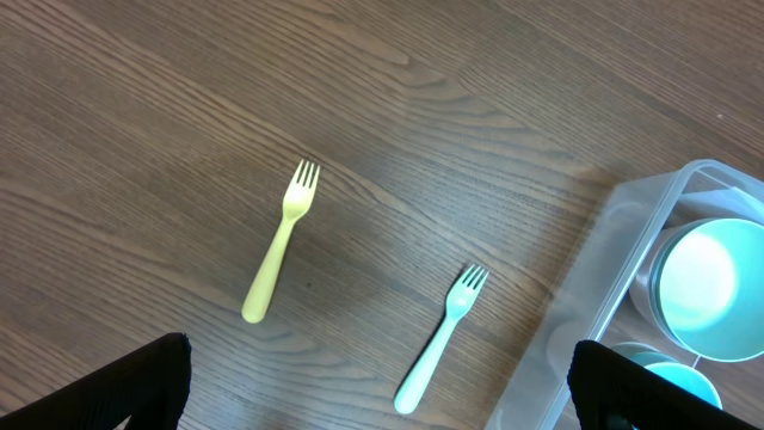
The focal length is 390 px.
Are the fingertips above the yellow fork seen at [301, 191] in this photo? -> no
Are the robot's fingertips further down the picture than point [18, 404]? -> no
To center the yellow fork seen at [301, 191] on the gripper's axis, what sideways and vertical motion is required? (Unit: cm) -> 7.7 cm left, then 6.7 cm down
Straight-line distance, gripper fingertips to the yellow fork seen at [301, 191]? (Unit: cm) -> 28.5 cm
